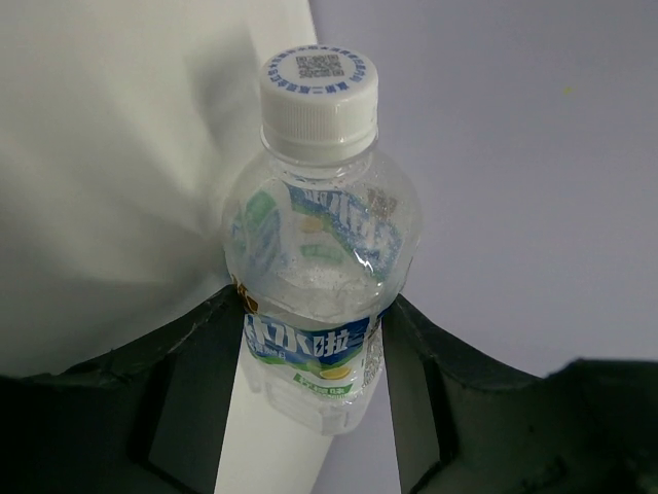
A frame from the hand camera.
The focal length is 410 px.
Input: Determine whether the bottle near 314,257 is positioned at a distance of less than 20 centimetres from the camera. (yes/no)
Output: Yes
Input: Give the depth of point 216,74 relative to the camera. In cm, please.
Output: 11.2 centimetres
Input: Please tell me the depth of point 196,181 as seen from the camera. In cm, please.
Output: 12.0 centimetres
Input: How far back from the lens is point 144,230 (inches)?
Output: 4.2 inches
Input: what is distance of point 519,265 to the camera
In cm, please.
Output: 26.9 centimetres
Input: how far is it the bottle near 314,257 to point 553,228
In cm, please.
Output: 17.1 centimetres
